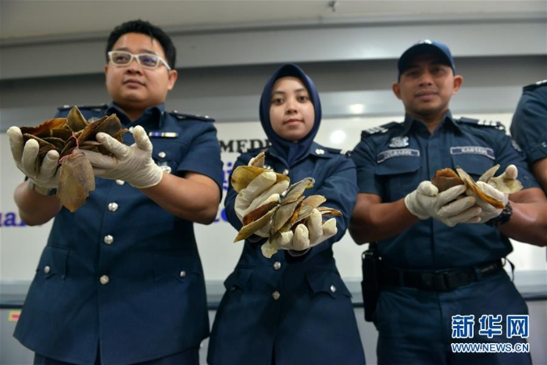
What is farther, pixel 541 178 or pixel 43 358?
pixel 541 178

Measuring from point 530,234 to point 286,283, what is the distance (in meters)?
0.91

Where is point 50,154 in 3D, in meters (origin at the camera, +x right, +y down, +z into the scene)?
(-0.53, -0.07, 0.77)

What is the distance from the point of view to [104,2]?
223 centimetres

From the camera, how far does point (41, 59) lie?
8.56 feet

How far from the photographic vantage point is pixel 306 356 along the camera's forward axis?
103 cm

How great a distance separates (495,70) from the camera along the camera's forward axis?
2.61 meters

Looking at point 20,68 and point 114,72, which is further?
point 20,68

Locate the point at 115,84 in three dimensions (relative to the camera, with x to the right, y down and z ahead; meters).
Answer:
(-0.63, -0.39, 1.30)

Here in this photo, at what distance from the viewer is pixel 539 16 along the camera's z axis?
2.45 metres

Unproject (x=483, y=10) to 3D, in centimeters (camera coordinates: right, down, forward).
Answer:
(157, -129, 245)

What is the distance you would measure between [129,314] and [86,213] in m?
0.38

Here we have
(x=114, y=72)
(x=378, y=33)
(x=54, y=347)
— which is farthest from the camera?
(x=378, y=33)

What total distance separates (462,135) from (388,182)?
0.39m

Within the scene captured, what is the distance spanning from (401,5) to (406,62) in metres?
1.18

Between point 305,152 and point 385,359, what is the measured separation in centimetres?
86

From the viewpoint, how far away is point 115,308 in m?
1.08

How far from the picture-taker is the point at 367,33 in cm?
247

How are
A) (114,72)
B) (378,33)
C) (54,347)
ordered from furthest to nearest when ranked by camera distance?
(378,33) → (114,72) → (54,347)

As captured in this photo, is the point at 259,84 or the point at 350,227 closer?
the point at 350,227

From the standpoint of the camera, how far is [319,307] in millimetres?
1080

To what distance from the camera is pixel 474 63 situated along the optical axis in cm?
263

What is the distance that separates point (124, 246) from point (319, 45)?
2.03 meters
